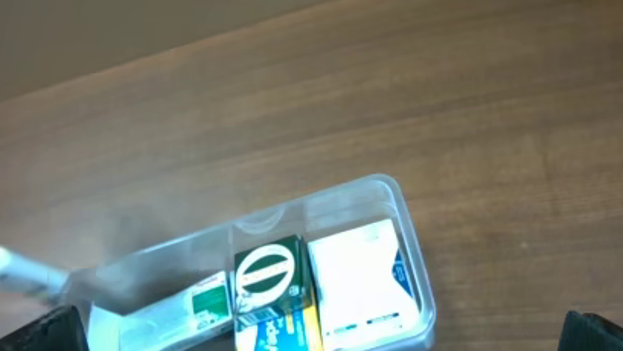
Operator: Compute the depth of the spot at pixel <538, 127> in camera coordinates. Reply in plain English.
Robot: The z-distance from the camera to the spot at pixel <538, 127> is 0.478 metres.
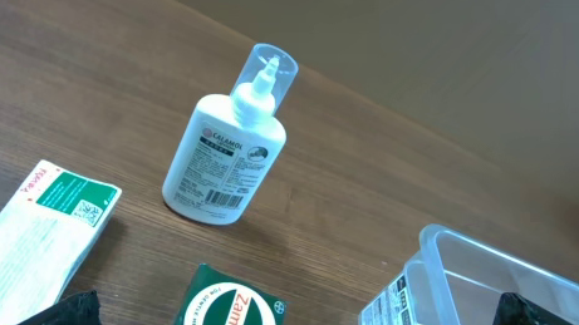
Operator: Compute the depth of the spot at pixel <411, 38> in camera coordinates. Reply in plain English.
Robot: The z-distance from the camera to the spot at pixel <411, 38> is 0.586 metres.
